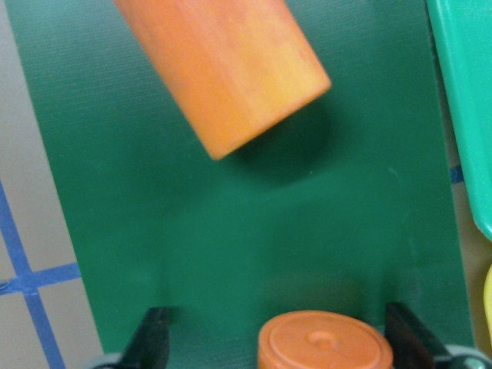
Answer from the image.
From the wrist camera view, how far is the upright orange cylinder @ (x=323, y=345) from the fingertips, in centimeters? A rough figure will do. Write numbers in words. -> Four centimetres
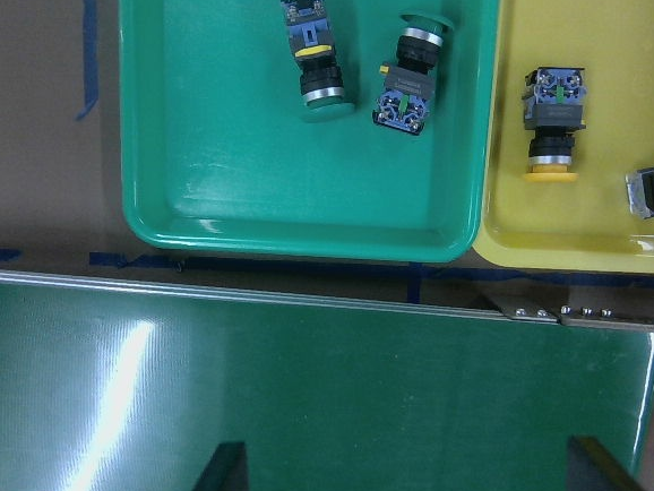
From the wrist camera view, how far is the yellow buttons @ (x=552, y=115) from the fingertips, in centimeters? A rough figure will do. Write numbers in words. -> Twenty-eight centimetres
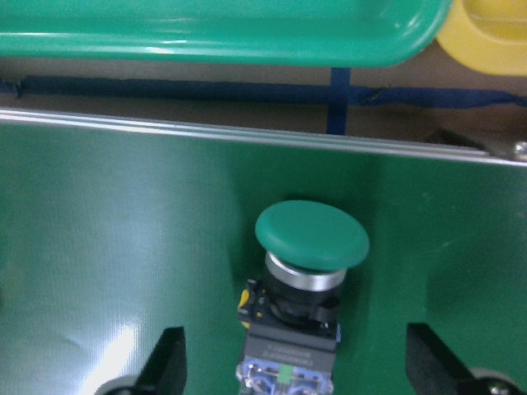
From the wrist camera view, how far is the green tray @ (x=206, y=37) from the fingertips, in centimeters? A rough figure will do. Write numbers in words. -> Fourteen centimetres
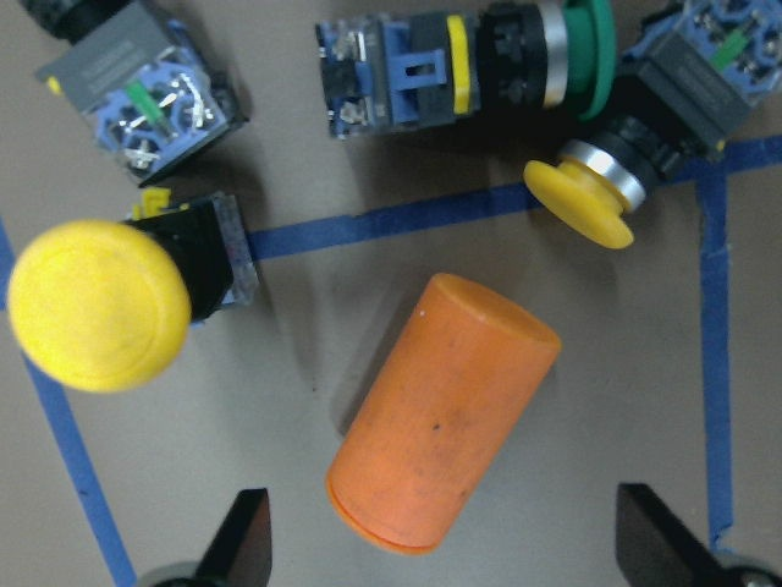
From the wrist camera view, how far is the orange cylinder @ (x=441, y=415) from the fingertips, in centimeters? A rough figure will do. Write numbers in words. -> Two centimetres
